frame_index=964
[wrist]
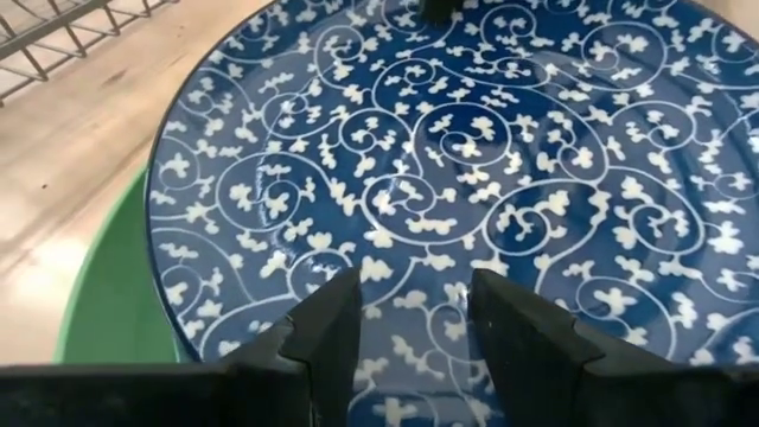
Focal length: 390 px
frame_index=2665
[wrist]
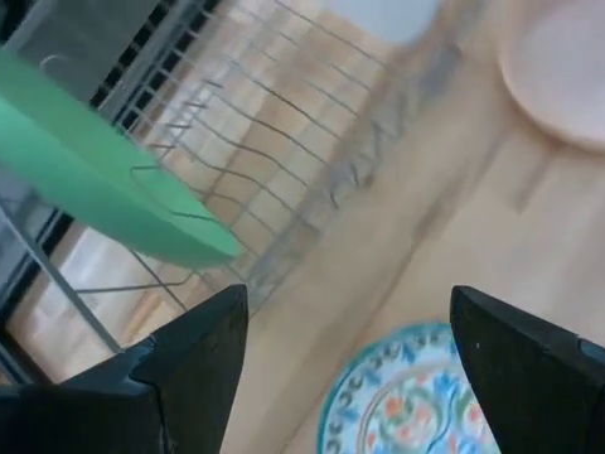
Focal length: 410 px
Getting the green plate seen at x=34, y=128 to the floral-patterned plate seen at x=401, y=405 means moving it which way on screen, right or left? right
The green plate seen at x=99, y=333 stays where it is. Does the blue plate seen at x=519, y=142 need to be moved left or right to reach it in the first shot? left
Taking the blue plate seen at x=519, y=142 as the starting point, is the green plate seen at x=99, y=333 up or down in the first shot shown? down
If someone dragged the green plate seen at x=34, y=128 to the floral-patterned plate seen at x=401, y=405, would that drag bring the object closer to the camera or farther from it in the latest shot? farther
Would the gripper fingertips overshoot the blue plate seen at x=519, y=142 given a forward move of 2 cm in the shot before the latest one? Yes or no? no
